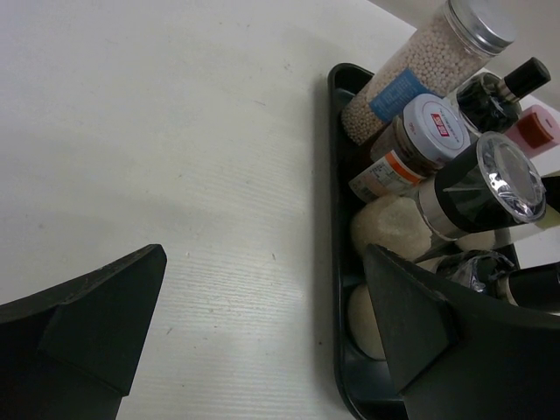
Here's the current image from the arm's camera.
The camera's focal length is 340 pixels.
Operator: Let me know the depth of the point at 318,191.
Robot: About 31.1 centimetres
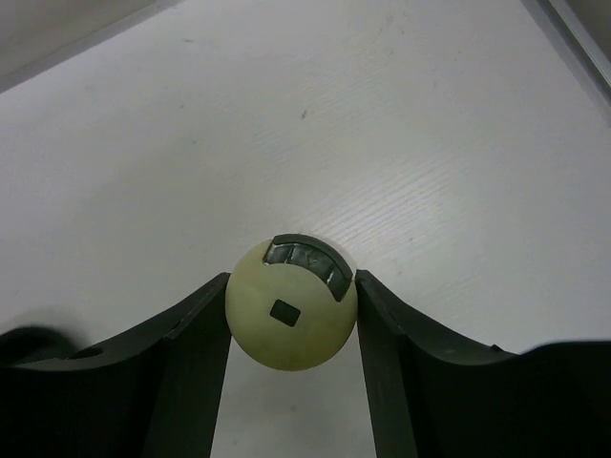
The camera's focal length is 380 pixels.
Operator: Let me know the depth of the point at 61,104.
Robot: About 30.8 centimetres
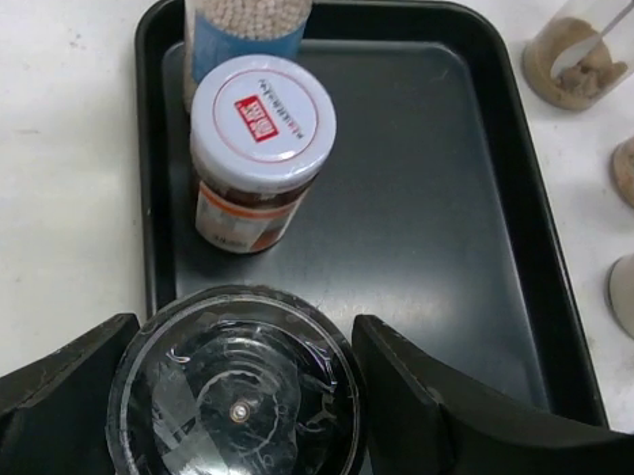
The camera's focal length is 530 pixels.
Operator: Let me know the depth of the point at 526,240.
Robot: About 34.1 centimetres
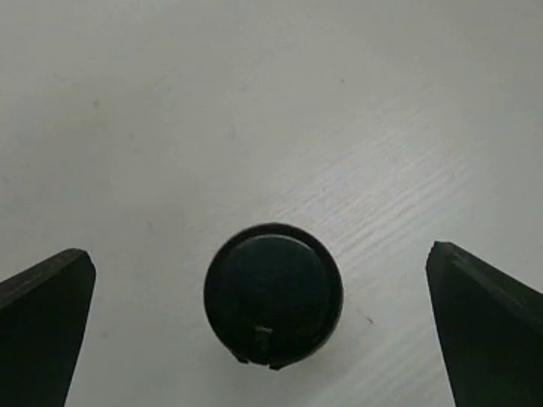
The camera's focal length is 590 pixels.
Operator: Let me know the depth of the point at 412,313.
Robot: About 26.9 centimetres
